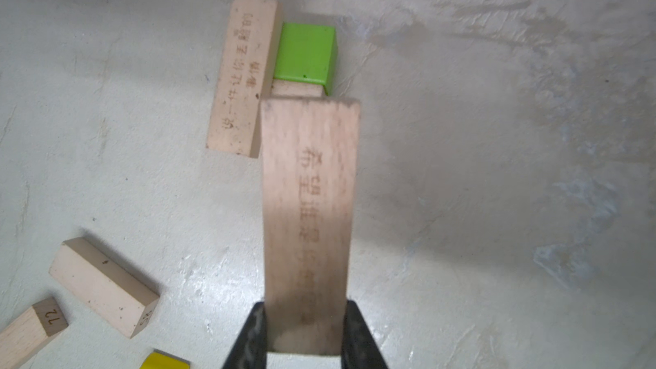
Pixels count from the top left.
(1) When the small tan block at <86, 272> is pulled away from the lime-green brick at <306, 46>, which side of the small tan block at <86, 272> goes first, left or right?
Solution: left
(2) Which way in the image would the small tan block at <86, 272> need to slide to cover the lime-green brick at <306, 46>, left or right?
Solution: right
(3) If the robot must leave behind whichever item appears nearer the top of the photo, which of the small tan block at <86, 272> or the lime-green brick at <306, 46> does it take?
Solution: the small tan block
